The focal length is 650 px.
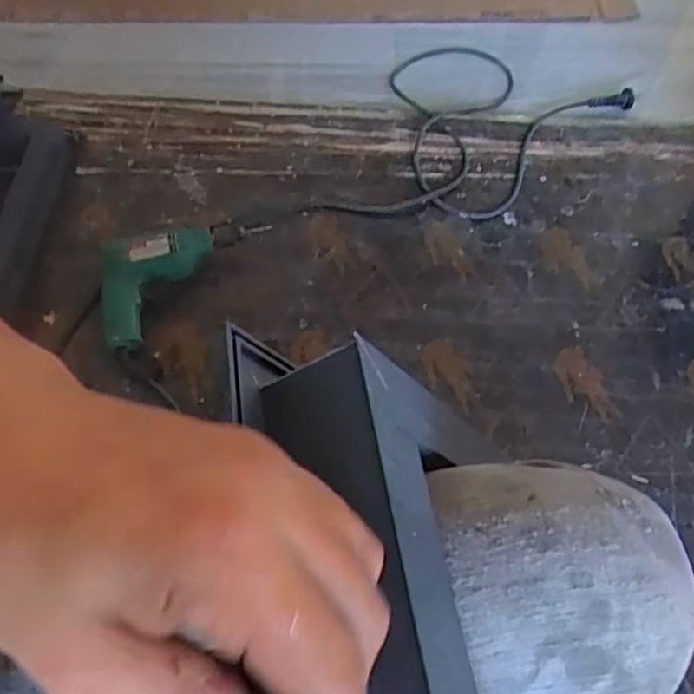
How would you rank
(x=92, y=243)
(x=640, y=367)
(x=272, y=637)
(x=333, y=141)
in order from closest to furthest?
(x=272, y=637) < (x=640, y=367) < (x=92, y=243) < (x=333, y=141)

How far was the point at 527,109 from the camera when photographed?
1.039 meters

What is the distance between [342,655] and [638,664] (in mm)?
122

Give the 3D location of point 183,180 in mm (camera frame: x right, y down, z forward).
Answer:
(-247, -252, 976)

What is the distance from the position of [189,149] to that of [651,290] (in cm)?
70.8

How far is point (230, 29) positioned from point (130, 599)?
1251 mm

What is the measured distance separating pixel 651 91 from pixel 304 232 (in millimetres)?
618

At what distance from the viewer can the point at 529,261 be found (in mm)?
887

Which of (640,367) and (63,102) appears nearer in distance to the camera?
(640,367)

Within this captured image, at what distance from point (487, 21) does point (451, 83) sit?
0.156m

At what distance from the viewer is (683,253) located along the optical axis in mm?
895

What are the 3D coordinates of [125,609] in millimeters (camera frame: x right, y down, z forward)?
(-50, 59, 146)

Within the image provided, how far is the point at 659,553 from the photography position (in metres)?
0.232

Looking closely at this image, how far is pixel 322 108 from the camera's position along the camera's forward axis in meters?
1.036

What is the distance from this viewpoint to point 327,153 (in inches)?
39.18

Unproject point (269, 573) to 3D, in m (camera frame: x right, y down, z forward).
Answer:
(-0.018, 0.052, 0.147)

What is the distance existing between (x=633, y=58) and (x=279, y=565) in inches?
45.79

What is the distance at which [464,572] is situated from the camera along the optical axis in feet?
0.740

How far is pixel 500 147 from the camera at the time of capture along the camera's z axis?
0.989 metres

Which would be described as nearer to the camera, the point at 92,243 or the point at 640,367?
the point at 640,367

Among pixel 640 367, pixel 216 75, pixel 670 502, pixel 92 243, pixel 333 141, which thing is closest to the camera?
pixel 670 502

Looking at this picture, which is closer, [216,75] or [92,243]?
[92,243]

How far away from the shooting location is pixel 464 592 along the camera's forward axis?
0.222m
